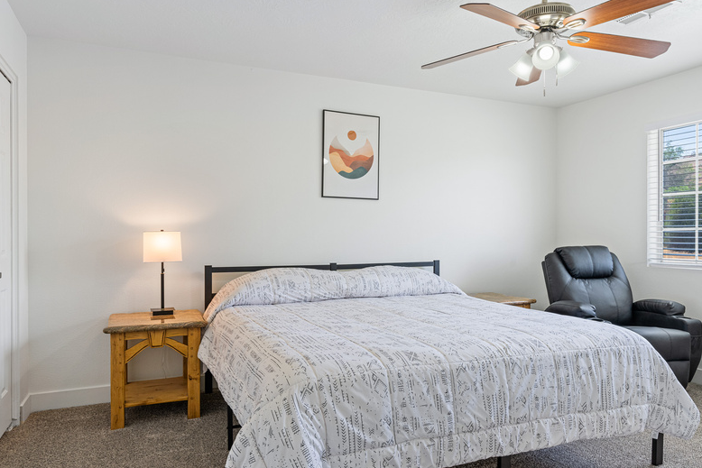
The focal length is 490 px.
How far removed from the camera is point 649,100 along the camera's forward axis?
168 inches

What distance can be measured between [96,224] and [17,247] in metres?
0.51

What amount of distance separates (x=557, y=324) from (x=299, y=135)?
2549mm

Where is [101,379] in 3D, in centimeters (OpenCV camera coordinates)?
(-177, 103, 348)

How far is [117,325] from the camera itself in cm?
303

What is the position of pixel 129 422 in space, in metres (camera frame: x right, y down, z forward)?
(-1.40, 1.20, 3.09)

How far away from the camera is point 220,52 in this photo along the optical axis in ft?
12.0

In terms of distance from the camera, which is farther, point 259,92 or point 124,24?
point 259,92

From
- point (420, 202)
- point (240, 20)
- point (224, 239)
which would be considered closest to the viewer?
point (240, 20)

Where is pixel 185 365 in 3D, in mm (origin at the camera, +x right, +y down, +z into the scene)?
(-1140, 911, 3371)

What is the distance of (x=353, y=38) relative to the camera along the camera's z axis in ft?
11.1

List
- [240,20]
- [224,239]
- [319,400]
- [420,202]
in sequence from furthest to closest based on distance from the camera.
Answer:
1. [420,202]
2. [224,239]
3. [240,20]
4. [319,400]

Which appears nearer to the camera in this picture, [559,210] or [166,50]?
[166,50]

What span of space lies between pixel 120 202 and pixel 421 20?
241 cm

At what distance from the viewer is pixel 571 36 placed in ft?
8.26

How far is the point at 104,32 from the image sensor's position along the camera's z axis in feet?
10.9

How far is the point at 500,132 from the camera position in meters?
4.93

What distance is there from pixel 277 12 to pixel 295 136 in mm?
1205

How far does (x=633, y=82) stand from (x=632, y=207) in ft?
3.59

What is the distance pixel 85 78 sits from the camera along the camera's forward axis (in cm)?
349

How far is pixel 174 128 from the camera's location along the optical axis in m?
3.71

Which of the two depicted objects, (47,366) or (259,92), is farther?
(259,92)

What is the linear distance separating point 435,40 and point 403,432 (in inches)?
104
